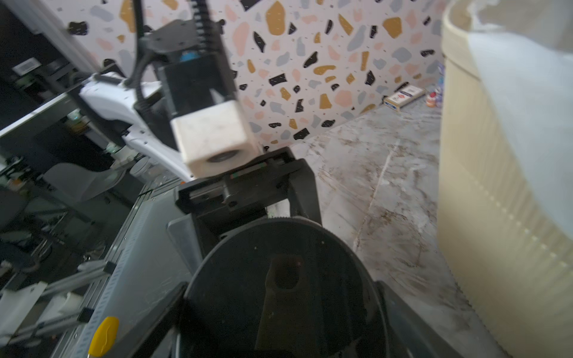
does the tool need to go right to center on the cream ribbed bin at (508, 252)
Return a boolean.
true
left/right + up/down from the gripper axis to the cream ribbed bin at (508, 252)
right: 17.7 cm, down: 3.2 cm
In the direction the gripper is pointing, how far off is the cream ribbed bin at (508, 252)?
roughly 5.5 cm
